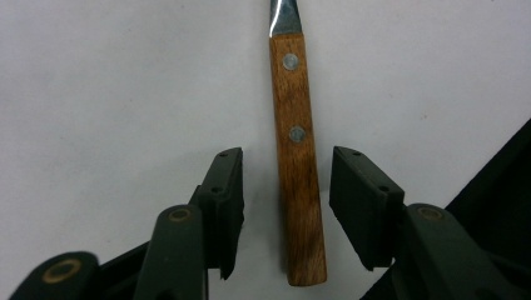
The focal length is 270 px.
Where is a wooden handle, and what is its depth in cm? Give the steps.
Pixel: (298, 188)
Edges: (278, 161), (315, 158)
Apparent span = sqrt((315 - 278)^2 + (161 - 158)^2) = 37 px
Real span ≈ 1.4 cm
Distance from the camera = focal length * real span / apparent span = 270 * 1.4 / 37 = 10.2 cm
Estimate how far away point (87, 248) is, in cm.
11.4
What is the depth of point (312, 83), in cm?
11.5
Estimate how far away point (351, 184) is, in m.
0.076
